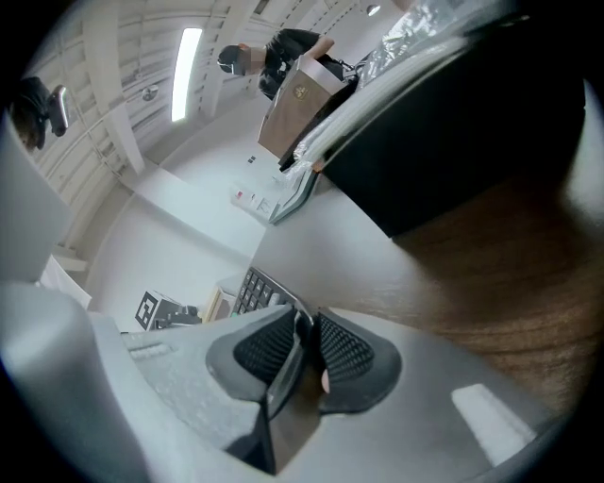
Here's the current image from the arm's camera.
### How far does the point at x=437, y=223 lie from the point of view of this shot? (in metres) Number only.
0.080

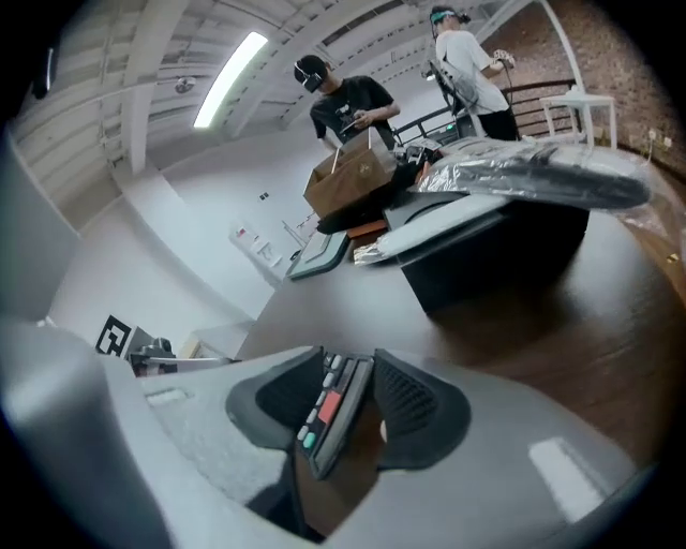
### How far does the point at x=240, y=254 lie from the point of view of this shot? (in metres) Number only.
2.010

